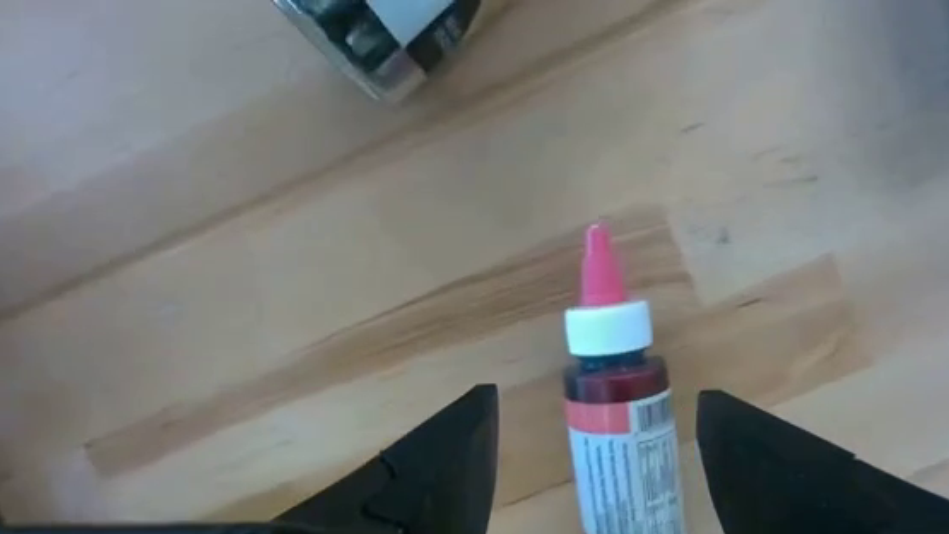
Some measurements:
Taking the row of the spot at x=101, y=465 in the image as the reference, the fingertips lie above it.
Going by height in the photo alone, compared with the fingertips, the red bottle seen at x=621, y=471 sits lower.
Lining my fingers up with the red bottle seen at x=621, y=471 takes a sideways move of 1.2cm to the right.
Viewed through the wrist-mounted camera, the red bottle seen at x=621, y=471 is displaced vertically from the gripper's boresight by 5.0cm down.
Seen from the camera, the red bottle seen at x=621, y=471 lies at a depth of 17.2cm.
